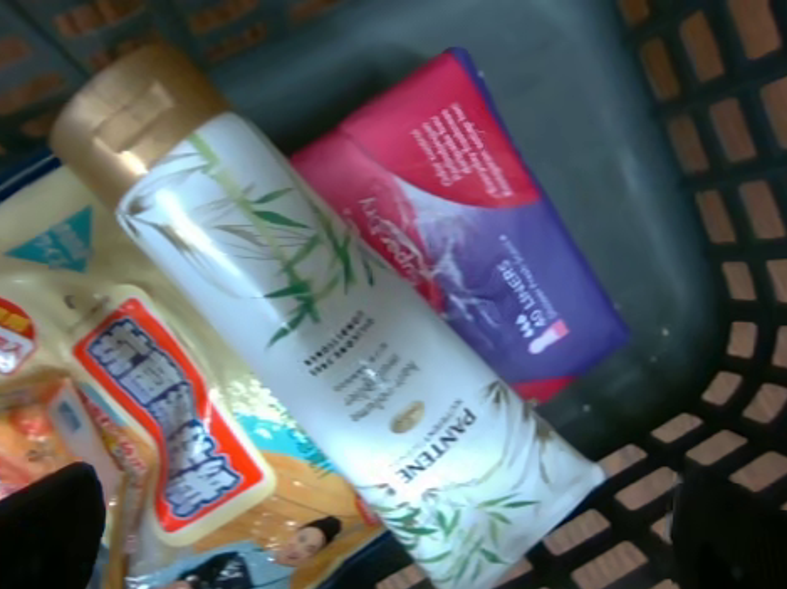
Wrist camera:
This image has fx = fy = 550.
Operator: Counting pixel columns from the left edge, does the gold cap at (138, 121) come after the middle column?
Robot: No.
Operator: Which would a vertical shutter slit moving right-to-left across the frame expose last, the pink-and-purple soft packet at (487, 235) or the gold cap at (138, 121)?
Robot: The gold cap.
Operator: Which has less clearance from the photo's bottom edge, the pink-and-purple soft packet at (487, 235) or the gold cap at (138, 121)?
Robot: The pink-and-purple soft packet.
